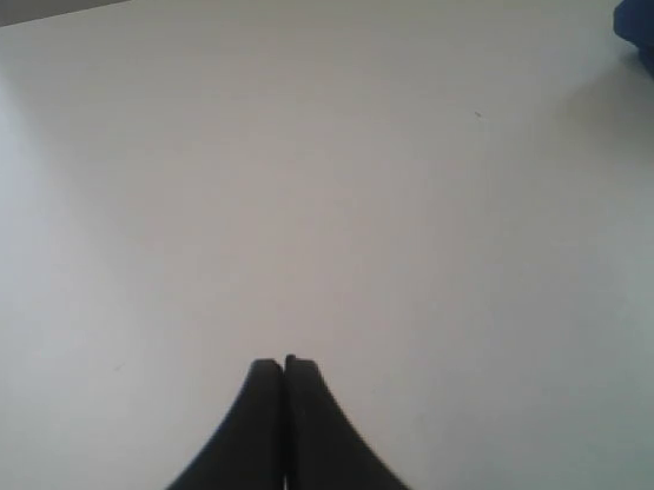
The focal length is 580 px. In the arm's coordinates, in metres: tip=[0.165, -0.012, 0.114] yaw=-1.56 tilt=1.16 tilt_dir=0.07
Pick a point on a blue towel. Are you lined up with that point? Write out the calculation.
Blue towel: at (626, 26)
Where the gripper would land, going straight down: below the picture
Error right in the picture ≈ 0.223 m
Error up in the picture ≈ 0.322 m
Picture right, in the arm's axes = (cos(yaw), sin(yaw)) = (cos(-1.56), sin(-1.56)) = (0.011, -1.000)
Picture up, in the arm's axes = (-sin(yaw), cos(yaw)) = (1.000, 0.011)
Move = error right · picture right + error up · picture up = 0.223 · (0.011, -1.000) + 0.322 · (1.000, 0.011) = (0.324, -0.219) m
New position = tip + move = (0.165, -0.012) + (0.324, -0.219) = (0.489, -0.231) m
Length of the move = √(0.324² + (-0.219)²) = 0.391 m
Lined up (within 0.02 m)? 0.391 ≥ 0.02, so no
